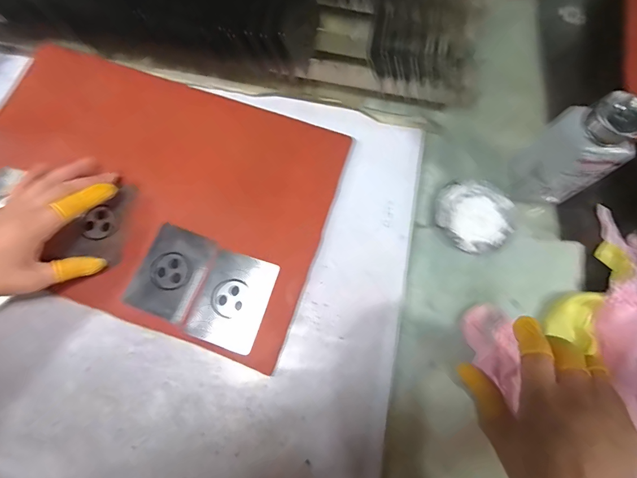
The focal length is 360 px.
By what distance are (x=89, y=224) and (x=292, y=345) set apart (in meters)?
0.240

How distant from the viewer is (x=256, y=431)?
1.060 ft

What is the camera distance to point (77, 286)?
0.349 metres

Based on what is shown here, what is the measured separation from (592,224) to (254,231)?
371mm

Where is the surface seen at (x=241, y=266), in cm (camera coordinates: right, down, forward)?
(-7.6, 2.7, 35.6)

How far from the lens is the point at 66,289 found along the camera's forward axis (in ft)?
1.139

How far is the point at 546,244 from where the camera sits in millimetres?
387

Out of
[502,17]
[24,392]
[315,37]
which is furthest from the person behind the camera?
[502,17]

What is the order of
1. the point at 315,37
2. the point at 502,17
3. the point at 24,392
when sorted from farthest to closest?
the point at 502,17 → the point at 315,37 → the point at 24,392

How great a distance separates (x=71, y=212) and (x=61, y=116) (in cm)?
15.1

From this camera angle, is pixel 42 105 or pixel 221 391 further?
pixel 42 105

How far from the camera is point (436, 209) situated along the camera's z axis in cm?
38.7

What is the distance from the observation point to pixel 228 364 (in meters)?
0.334

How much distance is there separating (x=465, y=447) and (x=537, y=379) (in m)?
0.135

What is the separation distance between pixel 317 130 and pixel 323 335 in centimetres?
22.4

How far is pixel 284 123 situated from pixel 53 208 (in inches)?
9.38

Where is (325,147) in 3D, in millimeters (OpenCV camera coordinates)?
(8, -102, 397)

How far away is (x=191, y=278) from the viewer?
35.1 centimetres

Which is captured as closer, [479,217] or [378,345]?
[378,345]

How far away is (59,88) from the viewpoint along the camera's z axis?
0.410 meters

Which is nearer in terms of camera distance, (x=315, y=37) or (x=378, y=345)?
(x=378, y=345)

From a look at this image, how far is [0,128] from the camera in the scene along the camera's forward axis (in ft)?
1.293

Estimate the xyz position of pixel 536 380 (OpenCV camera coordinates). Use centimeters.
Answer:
(14.2, 9.2, 23.1)
